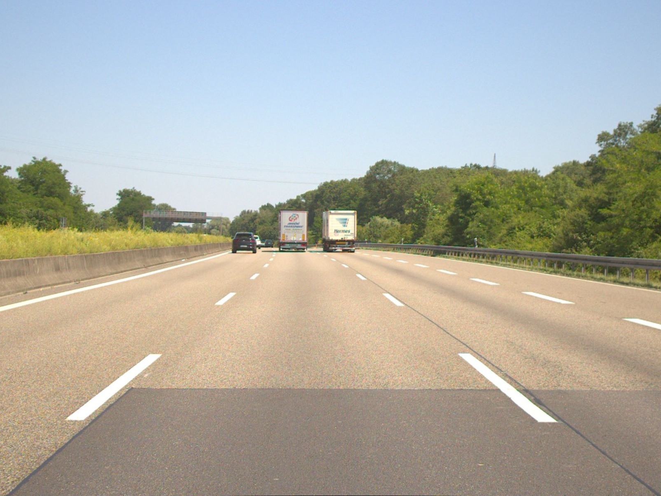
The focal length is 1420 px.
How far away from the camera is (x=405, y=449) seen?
991cm

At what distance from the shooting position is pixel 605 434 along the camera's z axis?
1073 centimetres

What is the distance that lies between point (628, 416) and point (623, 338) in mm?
8786

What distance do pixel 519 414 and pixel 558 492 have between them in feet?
11.4

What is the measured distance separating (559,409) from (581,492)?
389 centimetres

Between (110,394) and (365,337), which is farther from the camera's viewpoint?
(365,337)

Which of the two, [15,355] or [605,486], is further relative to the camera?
[15,355]

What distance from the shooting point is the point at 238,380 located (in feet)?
46.8

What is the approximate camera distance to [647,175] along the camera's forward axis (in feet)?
181

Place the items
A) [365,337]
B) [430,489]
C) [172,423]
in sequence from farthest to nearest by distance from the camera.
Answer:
[365,337], [172,423], [430,489]

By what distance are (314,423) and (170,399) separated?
69.4 inches

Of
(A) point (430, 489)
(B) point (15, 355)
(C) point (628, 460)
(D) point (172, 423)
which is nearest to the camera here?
(A) point (430, 489)

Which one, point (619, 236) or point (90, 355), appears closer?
point (90, 355)

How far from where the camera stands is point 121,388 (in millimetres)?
13488

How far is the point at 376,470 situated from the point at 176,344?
32.6 feet

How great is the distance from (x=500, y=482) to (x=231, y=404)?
4073mm

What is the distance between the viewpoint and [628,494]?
27.1ft

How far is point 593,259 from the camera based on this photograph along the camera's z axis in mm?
53343

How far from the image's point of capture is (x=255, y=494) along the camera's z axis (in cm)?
819

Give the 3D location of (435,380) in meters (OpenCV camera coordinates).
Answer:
(1.08, 1.35, 14.58)

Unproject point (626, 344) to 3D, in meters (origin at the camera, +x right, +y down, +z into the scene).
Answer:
(4.06, 1.32, 19.42)

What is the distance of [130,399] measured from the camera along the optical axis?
12691mm

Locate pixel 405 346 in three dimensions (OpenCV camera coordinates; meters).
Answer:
(1.00, 1.30, 18.74)
